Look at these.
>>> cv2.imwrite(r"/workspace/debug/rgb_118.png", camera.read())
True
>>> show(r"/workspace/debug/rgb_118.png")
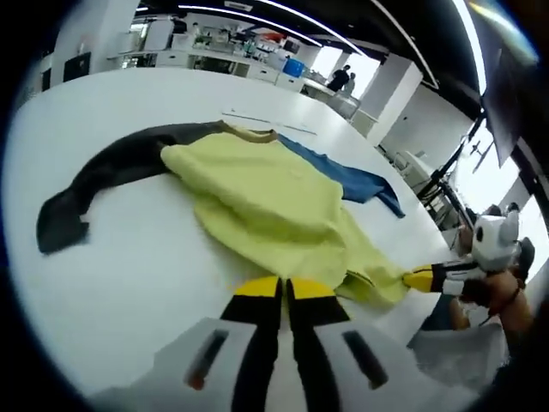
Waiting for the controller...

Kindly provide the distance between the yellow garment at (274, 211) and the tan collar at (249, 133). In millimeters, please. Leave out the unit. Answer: 226
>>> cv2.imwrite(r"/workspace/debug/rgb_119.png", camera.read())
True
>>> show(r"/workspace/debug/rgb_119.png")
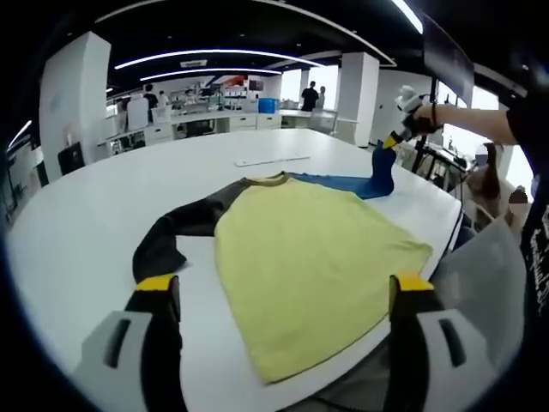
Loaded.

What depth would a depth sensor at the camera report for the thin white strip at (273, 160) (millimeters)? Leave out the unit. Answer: 649
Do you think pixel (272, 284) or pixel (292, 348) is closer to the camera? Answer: pixel (292, 348)
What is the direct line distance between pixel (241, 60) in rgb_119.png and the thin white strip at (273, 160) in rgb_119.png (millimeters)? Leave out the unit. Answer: 6958
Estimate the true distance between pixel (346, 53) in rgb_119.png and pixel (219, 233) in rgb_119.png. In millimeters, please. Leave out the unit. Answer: 5361
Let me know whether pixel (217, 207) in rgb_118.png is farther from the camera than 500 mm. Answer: No.
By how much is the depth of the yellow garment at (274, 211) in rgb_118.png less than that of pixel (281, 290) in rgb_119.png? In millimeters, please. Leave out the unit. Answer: 29
